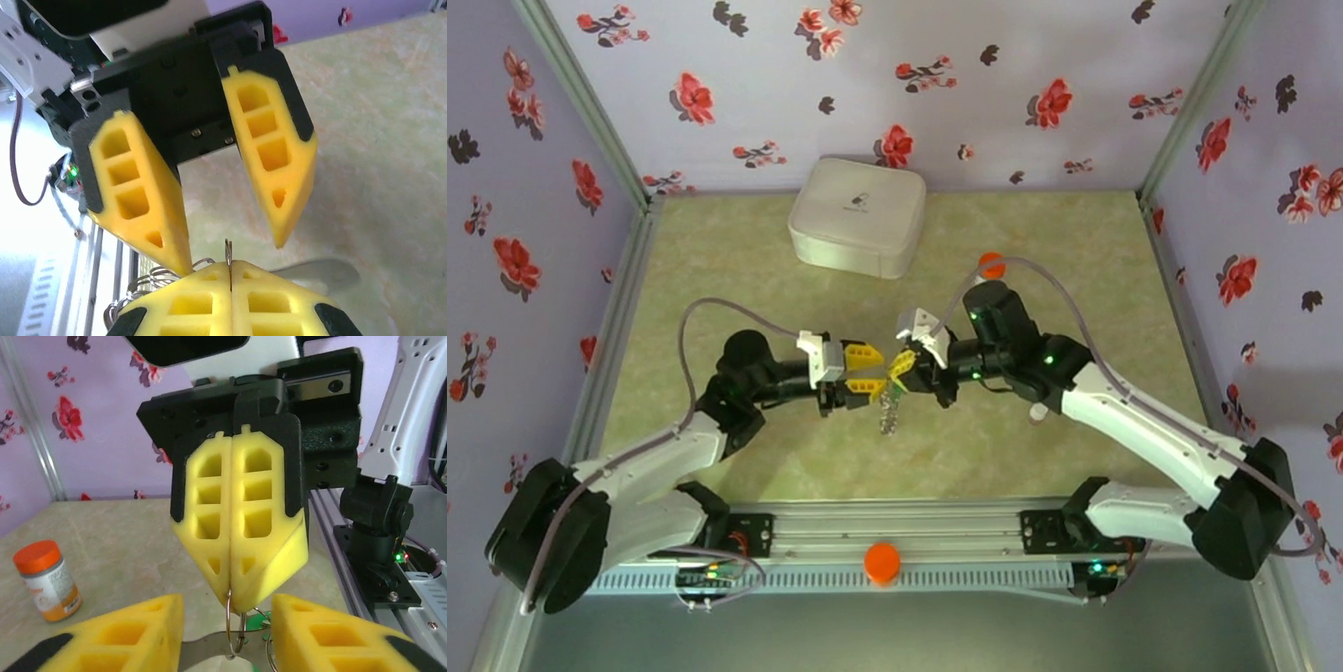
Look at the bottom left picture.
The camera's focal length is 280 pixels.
**Between the metal base rail at column 336, row 554 and the orange-capped bottle at column 47, row 579, which sits closer to the tool tip?**
The orange-capped bottle.

